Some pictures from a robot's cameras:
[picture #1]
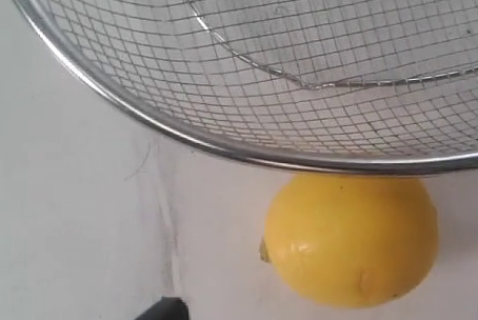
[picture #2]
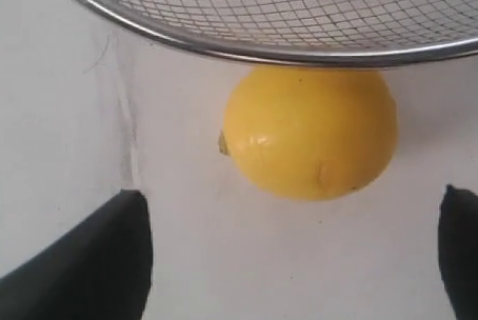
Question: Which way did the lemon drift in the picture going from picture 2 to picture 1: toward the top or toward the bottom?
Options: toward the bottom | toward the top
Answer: toward the bottom

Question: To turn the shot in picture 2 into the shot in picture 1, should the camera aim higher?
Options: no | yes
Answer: yes

